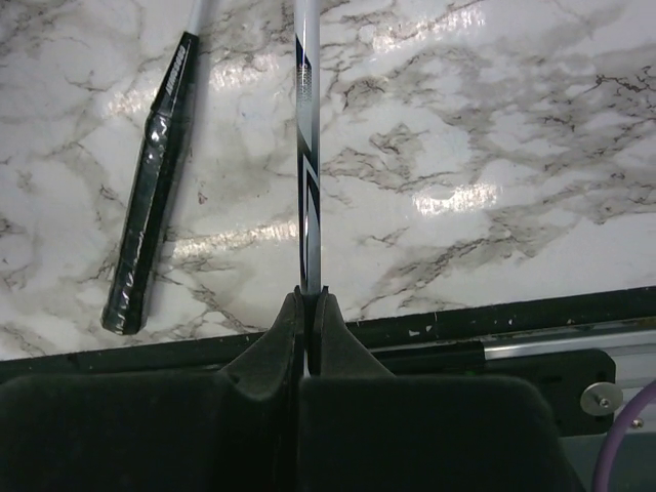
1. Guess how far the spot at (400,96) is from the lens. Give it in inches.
9.6 in, roughly.
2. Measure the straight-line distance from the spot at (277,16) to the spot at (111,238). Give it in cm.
It's about 19.2 cm.
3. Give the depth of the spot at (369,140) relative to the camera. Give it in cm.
About 25.3 cm.
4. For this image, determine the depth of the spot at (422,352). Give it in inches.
Somewhere near 12.1 in.
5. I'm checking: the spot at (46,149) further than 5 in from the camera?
yes
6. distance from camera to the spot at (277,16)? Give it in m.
About 0.234 m.
